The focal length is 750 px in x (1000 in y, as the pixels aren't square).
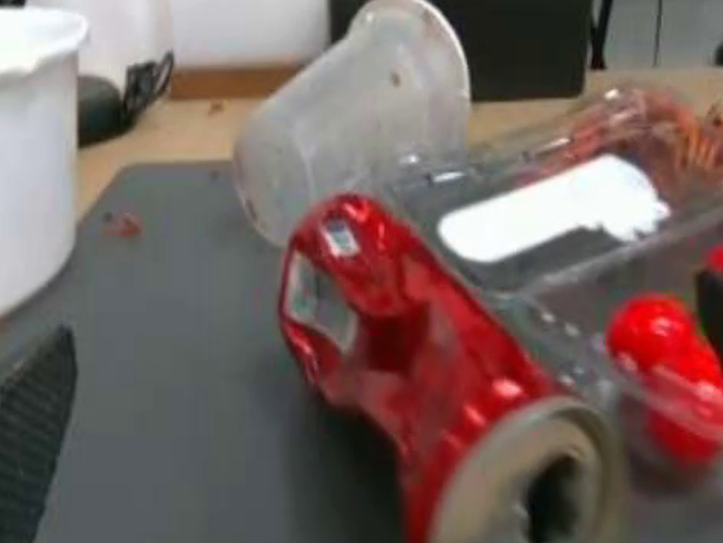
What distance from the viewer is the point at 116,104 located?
61.7 cm

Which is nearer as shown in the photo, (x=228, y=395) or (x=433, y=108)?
(x=228, y=395)

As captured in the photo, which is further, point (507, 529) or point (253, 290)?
point (253, 290)

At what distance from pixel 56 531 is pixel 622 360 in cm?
19.3

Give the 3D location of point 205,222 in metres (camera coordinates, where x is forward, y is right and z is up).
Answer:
(0.445, -0.093, 0.021)

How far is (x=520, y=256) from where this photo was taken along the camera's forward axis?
1.121 feet

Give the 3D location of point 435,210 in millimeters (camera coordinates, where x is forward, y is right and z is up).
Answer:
(357, 35, 21)

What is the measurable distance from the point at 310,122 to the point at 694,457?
0.23 meters

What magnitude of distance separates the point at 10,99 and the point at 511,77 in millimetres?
467

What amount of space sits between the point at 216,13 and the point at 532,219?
451 millimetres

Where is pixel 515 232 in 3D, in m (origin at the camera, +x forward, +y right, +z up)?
(0.354, 0.071, 0.014)

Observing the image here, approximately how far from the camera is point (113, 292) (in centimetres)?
36.5

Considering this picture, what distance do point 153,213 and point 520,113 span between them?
335 mm

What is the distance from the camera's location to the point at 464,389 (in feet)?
0.59

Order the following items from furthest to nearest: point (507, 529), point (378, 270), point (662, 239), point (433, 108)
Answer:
1. point (433, 108)
2. point (662, 239)
3. point (378, 270)
4. point (507, 529)

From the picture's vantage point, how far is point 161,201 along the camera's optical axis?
47.8cm

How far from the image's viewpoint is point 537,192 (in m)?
0.38

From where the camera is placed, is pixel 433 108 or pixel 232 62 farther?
pixel 232 62

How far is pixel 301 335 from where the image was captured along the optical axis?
276 millimetres

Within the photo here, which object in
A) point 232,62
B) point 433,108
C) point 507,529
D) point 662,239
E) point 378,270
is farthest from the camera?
point 232,62

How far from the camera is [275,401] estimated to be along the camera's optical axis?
0.938 ft

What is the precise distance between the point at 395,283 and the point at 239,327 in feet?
0.36

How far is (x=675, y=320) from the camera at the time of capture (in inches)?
10.67
